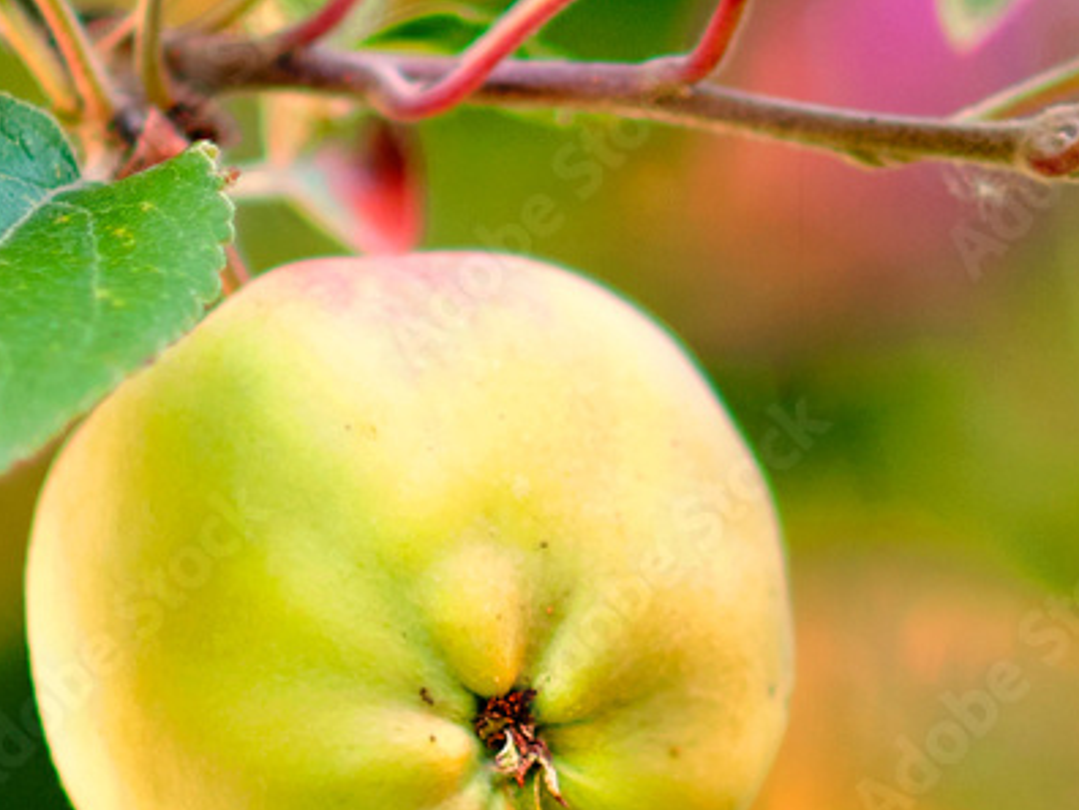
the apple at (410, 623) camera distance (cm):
32
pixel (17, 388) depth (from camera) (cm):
27
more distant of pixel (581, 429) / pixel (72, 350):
pixel (581, 429)
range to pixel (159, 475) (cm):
32
